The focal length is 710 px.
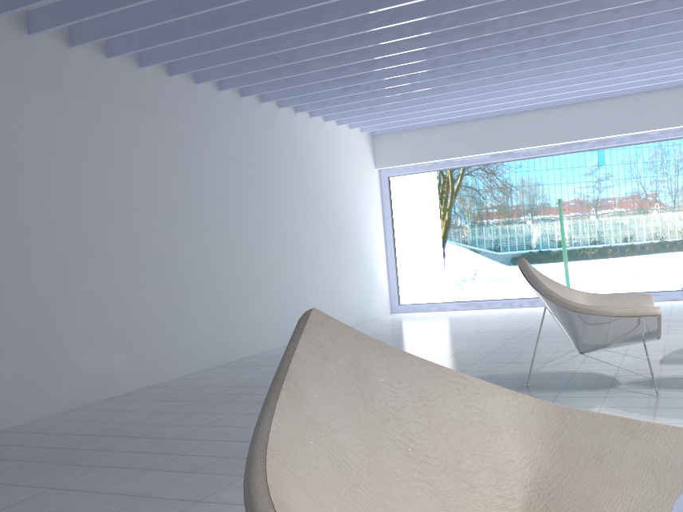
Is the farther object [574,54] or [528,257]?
[528,257]

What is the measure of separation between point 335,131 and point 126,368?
4.45 metres

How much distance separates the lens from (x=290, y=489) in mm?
1079

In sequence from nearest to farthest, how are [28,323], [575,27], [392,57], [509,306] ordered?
[28,323]
[575,27]
[392,57]
[509,306]

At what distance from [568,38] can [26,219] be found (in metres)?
4.37

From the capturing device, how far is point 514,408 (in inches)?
59.3

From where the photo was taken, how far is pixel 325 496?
115 cm

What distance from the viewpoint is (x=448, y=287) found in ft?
36.7

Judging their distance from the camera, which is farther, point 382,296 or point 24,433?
point 382,296

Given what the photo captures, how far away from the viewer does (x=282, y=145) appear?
295 inches

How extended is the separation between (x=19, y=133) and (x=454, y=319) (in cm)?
532

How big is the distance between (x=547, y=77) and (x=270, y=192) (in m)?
3.08

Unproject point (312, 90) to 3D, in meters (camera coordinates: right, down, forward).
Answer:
(-0.28, -1.60, 6.91)

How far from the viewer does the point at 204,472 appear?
117 inches

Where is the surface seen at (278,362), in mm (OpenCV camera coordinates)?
(-535, 908, 6038)

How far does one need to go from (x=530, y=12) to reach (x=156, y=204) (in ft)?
10.5

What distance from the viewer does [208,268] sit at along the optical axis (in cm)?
618

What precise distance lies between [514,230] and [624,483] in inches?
378

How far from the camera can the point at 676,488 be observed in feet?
4.18

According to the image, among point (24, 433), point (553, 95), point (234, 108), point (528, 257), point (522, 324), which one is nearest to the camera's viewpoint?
point (24, 433)

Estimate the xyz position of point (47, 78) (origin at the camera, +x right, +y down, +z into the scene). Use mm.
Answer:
(-1950, -1180, 4773)

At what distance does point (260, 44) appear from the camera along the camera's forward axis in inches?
217

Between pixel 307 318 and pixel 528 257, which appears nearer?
pixel 307 318
